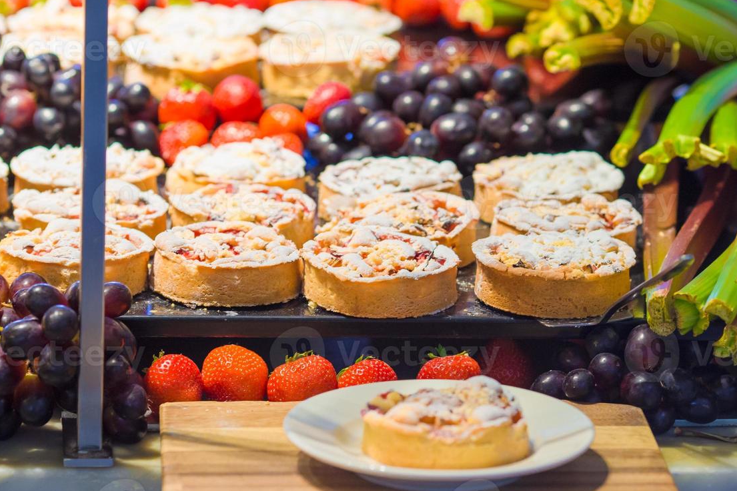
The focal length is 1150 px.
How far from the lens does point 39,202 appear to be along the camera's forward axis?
2.69m

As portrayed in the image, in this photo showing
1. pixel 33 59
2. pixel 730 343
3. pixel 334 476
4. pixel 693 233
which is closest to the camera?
pixel 334 476

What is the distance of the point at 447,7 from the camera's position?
4007 mm

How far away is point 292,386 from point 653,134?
1.53 m

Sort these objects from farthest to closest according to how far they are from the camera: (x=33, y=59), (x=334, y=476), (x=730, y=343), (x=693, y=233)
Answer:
(x=33, y=59) → (x=693, y=233) → (x=730, y=343) → (x=334, y=476)

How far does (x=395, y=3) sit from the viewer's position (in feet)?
13.7

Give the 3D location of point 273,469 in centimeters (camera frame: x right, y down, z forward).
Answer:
(-14, 34, 174)

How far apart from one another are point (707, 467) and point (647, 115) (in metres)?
1.34

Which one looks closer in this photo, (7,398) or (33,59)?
(7,398)

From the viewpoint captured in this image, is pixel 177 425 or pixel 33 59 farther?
pixel 33 59

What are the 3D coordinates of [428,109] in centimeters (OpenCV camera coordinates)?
(17, -39, 330)

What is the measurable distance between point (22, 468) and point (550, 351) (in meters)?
1.12

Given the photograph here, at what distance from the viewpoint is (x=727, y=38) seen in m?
3.32

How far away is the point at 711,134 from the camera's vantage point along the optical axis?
2890 millimetres

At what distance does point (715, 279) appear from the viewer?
2.26 metres

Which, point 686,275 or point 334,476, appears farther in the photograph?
point 686,275

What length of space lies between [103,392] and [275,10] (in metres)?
2.25

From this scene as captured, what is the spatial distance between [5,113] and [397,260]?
4.54 ft

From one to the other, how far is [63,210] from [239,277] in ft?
1.75

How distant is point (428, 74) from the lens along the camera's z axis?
3.40 metres

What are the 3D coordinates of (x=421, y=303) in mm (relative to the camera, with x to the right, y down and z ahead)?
(110, 119, 2379)

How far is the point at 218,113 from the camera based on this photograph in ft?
11.2

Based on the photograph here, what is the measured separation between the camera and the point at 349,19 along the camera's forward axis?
155 inches
